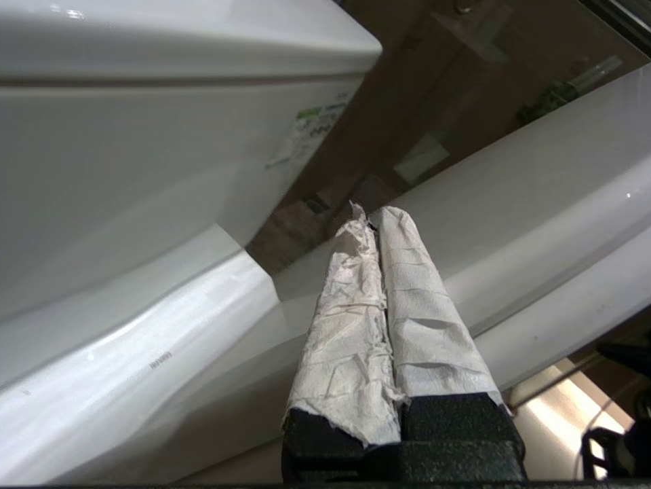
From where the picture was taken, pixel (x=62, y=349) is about thirty-five centimetres away.
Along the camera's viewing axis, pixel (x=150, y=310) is forty centimetres out.
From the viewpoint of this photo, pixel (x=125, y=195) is twenty-six centimetres away.
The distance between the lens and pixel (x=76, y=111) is eighteen centimetres.
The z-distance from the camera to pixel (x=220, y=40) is twenty-three centimetres.
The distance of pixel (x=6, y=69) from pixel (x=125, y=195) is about eleven centimetres.
